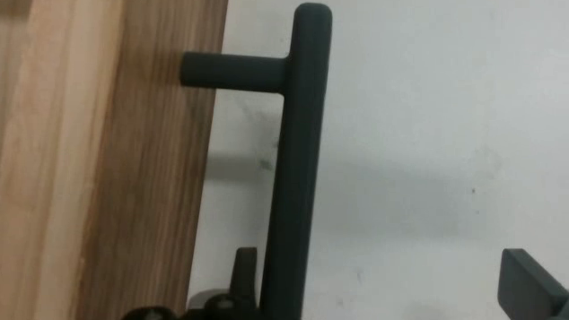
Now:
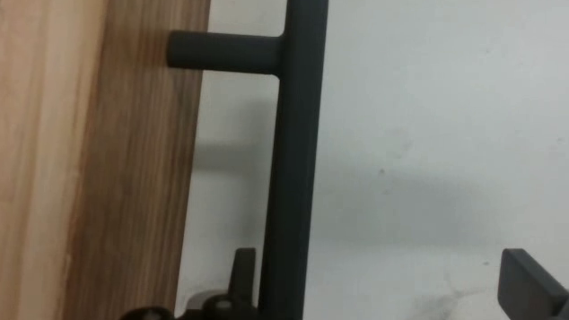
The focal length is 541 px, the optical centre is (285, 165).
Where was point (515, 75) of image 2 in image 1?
out of view
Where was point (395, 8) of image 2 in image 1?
[490, 23]
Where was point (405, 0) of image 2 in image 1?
[500, 15]
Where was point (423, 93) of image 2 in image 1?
[519, 107]
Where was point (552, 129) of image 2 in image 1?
out of view
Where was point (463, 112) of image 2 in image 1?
[560, 127]
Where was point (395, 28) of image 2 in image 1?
[490, 42]
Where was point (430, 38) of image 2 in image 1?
[526, 53]
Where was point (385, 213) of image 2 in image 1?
[481, 227]
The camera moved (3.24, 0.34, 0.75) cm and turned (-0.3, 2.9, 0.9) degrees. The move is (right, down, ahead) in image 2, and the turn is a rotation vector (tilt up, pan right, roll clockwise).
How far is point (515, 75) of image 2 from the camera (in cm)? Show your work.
In image 1: out of view, so can't triangulate
Depth by eye ≈ 25.8 cm
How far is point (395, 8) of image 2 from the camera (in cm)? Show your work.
In image 1: (490, 23)
Lens distortion: small
Corrected for the turn = (490, 23) rotated by (0.3, -2.9, -0.9) degrees = (457, 20)
Disparity in x = 457 − 395 = 62 px
Pixels from centre = 457 − 285 = 172 px
Depth = (focal length × move right − pixels from centre × move ahead) / disparity = (541 × 3.24 − 172 × 0.75) / 62 = (1752.84 − 129) / 62 = 1623.84 / 62 = 26.2 cm
